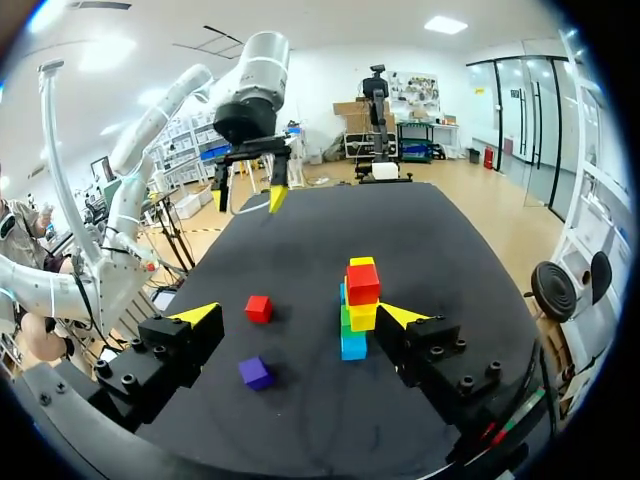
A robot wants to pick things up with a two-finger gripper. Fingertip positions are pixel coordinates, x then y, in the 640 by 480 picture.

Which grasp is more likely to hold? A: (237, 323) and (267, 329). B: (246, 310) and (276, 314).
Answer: B

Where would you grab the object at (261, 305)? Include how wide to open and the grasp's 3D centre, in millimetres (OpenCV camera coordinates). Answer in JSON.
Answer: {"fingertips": [[254, 332], [267, 294]], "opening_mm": 76, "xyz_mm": [-70, 125, 310]}

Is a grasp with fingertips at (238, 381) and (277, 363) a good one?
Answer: Yes

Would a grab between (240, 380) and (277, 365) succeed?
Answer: Yes

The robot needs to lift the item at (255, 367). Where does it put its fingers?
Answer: [[241, 382], [277, 368]]

